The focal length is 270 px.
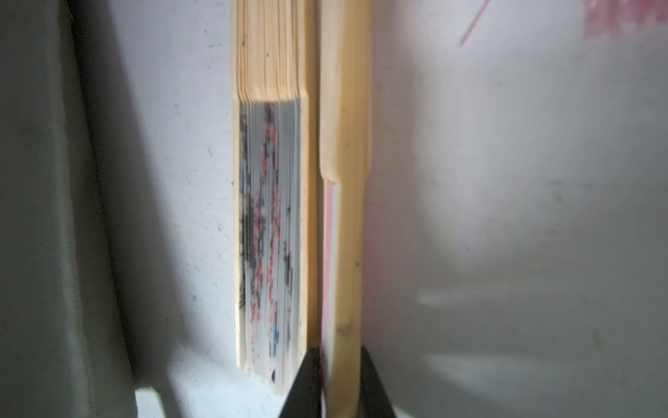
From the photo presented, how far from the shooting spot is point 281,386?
0.364 ft

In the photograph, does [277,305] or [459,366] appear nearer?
[459,366]

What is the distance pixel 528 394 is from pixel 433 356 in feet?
0.080

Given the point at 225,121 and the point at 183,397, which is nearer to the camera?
the point at 225,121

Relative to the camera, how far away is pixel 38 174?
0.405 feet

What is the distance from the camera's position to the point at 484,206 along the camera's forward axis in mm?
70

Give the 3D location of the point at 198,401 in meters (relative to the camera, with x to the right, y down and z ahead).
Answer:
(-0.081, 0.108, 0.161)

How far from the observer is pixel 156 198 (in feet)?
0.507

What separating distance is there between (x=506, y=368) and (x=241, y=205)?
0.340 feet

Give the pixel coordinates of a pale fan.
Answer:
(344, 158)

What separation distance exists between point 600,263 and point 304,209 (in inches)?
3.06

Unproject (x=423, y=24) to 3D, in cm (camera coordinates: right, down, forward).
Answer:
(2.4, -4.6, 7.1)

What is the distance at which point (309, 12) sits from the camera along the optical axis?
83mm

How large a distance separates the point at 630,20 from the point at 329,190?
0.070 m

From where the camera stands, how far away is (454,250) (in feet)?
0.248

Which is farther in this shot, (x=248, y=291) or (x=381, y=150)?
(x=248, y=291)

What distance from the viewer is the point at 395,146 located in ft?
0.261

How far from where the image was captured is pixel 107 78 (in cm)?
16.8
